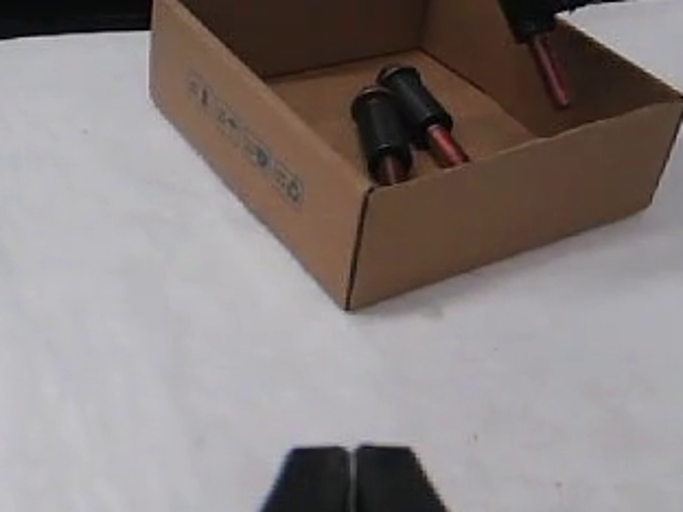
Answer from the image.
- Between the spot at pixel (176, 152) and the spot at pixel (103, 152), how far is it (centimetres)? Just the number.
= 2.7
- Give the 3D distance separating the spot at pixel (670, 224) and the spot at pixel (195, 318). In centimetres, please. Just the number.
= 19.2
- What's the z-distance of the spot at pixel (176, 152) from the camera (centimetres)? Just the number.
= 40.9
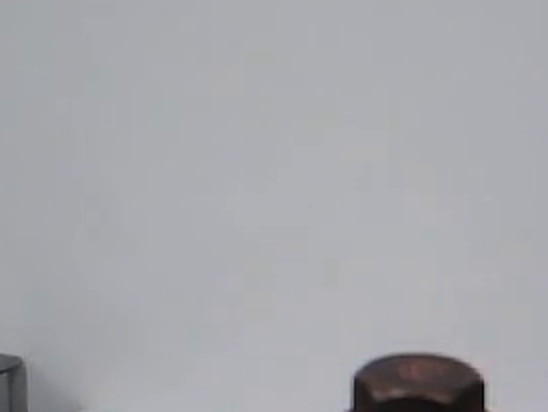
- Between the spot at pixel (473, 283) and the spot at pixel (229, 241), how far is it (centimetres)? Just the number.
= 20.8
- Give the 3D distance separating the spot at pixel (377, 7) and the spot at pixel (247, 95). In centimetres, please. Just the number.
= 12.8
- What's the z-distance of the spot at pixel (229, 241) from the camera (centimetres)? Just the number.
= 83.1
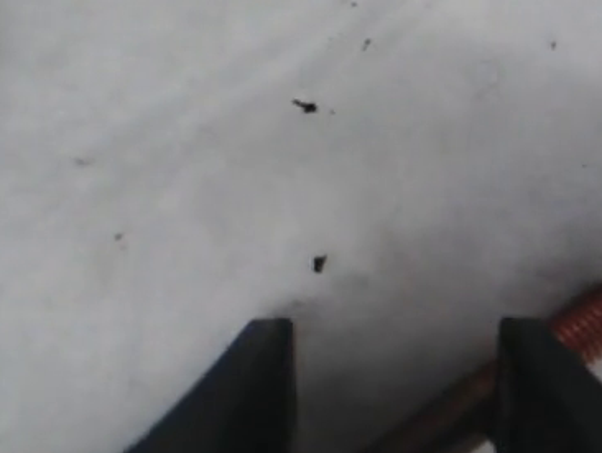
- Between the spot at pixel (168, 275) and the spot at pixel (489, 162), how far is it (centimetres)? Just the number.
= 4.8
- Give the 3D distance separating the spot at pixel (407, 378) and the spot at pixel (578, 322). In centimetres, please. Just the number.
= 2.7
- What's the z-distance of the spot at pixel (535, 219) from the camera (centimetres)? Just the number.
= 11.8
